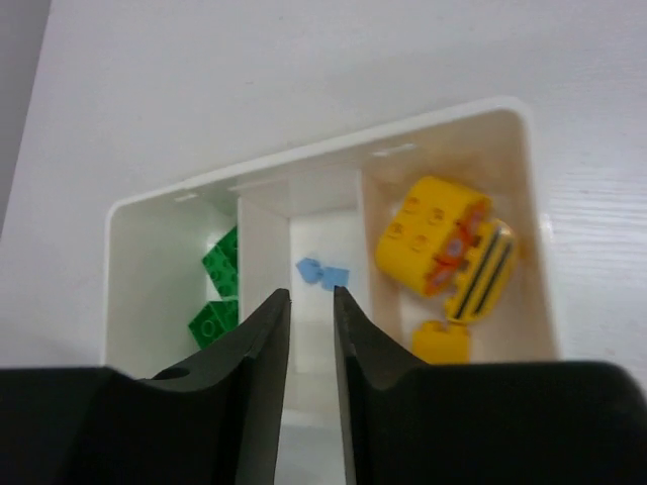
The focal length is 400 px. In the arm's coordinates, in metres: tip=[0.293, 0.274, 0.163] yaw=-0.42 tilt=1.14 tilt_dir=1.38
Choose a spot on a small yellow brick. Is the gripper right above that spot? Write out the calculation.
Small yellow brick: pixel (440, 342)
Spot straight below the gripper: (412, 311)
Offset right in the image ~ 0.024 m
Offset up in the image ~ -0.019 m
Image right, in the arm's axes = (cos(yaw), sin(yaw)) = (cos(-0.42), sin(-0.42)) = (0.913, -0.408)
Image up, in the arm's axes = (-sin(yaw), cos(yaw)) = (0.408, 0.913)
Move = offset right * image right + offset up * image up = 0.024 * (0.913, -0.408) + (-0.019) * (0.408, 0.913) = (0.014, -0.027) m
Target = tip + move = (0.293, 0.274) + (0.014, -0.027) = (0.307, 0.247) m
Length of the move = sqrt(0.014**2 + (-0.027)**2) = 0.030 m
Lined up (within 0.02 m)? 0.030 >= 0.02, so no
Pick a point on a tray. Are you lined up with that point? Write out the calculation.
Tray: pixel (335, 173)
Spot straight below the gripper: (412, 311)
Offset right in the image ~ -0.023 m
Offset up in the image ~ 0.079 m
Image right, in the arm's axes = (cos(yaw), sin(yaw)) = (cos(-0.42), sin(-0.42)) = (0.913, -0.408)
Image up, in the arm's axes = (-sin(yaw), cos(yaw)) = (0.408, 0.913)
Move = offset right * image right + offset up * image up = -0.023 * (0.913, -0.408) + 0.079 * (0.408, 0.913) = (0.011, 0.082) m
Target = tip + move = (0.293, 0.274) + (0.011, 0.082) = (0.304, 0.356) m
Length of the move = sqrt(0.011**2 + 0.082**2) = 0.083 m
Lined up (within 0.02 m)? 0.083 >= 0.02, so no
